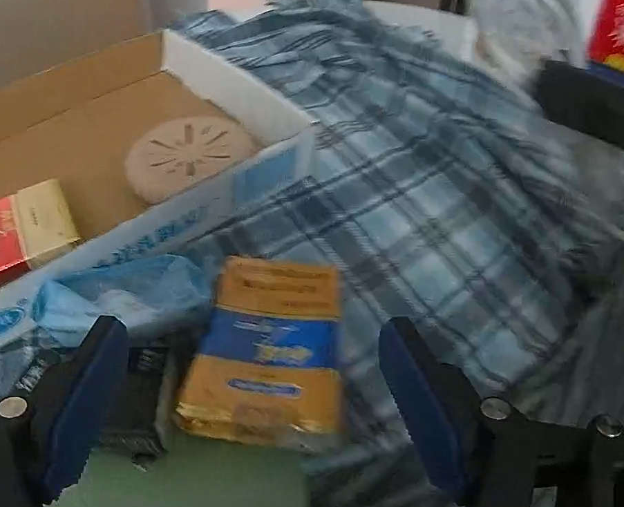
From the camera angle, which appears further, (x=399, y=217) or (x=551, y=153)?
(x=551, y=153)

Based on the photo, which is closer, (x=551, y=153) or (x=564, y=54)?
(x=564, y=54)

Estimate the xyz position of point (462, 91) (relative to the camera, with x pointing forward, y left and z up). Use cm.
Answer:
(31.2, -12.6, 12.7)

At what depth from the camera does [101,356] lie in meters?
0.096

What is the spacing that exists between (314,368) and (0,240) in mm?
170

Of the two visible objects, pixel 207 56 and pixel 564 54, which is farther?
pixel 207 56

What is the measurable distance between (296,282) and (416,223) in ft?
0.321

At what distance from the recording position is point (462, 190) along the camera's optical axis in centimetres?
27.6

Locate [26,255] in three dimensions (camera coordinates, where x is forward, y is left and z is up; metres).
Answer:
(0.175, 0.139, -0.004)

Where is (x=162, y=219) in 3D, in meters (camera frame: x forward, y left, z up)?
(0.194, 0.071, 0.016)

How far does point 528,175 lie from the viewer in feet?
0.880

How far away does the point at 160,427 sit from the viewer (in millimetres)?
131

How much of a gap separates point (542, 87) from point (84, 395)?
148 millimetres

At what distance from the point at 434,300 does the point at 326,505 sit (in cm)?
12.0

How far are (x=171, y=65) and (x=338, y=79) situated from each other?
0.145 m

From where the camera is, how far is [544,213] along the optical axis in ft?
0.878

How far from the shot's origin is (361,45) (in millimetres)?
342

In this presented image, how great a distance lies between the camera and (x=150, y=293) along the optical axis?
0.529 feet

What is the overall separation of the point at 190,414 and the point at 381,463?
0.077 metres

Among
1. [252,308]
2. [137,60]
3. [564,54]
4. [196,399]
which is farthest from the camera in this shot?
[137,60]

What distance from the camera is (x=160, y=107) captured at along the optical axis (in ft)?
0.986

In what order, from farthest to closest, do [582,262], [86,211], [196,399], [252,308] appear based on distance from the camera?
[86,211]
[582,262]
[252,308]
[196,399]

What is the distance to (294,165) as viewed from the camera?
0.816 ft
